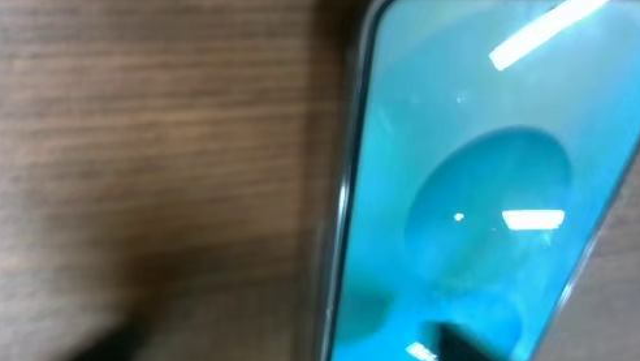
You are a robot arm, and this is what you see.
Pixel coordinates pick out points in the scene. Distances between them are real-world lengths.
how far apart point (332, 286) and point (595, 282)
Roughly is fine. Reply in plain English. Answer: The straight-line distance between point (332, 286) and point (595, 282) is 10 centimetres.
Please report the distance between the lens and point (600, 142). Roughly is fine. Reply in plain English. Answer: The range from the camera to point (600, 142) is 10 centimetres.
How much deeper does point (332, 286) sit in the image than point (17, 129)? Roughly is fine. Reply in plain English. Answer: The distance from the camera to point (332, 286) exceeds that to point (17, 129) by 3 centimetres.
Can you tell how far point (242, 299) is from the camera? Roughly is fine. Reply in plain English. Answer: Looking through the camera, point (242, 299) is about 10 centimetres away.
Relative to the camera, is point (199, 33) nearer than point (595, 282)? (yes/no) Answer: Yes.
